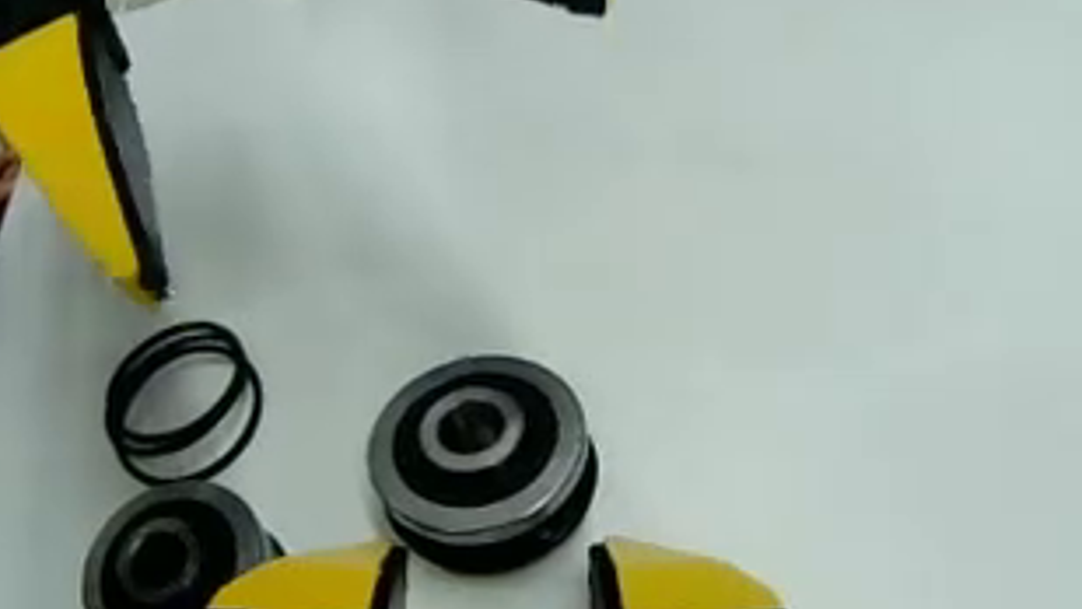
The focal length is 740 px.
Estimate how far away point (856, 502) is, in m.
0.119
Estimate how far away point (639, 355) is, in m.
0.164
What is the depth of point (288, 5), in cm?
43.8
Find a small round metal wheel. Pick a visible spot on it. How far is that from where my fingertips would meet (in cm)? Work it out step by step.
Where the fingertips would meet: pixel (494, 536), depth ≈ 12.5 cm
Small round metal wheel: pixel (484, 456), depth ≈ 12.6 cm
Forward = object depth − fingertip depth = 12.6 − 12.5 = 0.1 cm
Right of the fingertips ≈ -0.2 cm
Down from the fingertips ≈ -1.6 cm
Straight-line distance = √(forward² + right² + down²) = √(0.1² + (-0.2)² + (-1.6)²) = 1.6 cm
